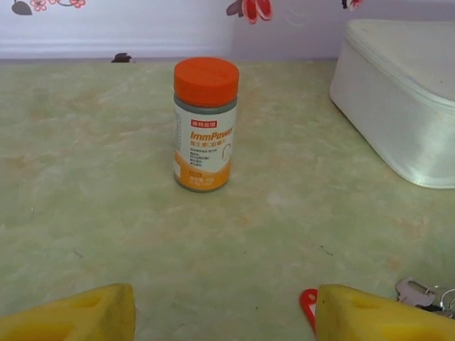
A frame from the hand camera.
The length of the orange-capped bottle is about 0.115 m.
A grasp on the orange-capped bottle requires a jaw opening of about 0.047 m.
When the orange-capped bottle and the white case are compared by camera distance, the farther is the white case.
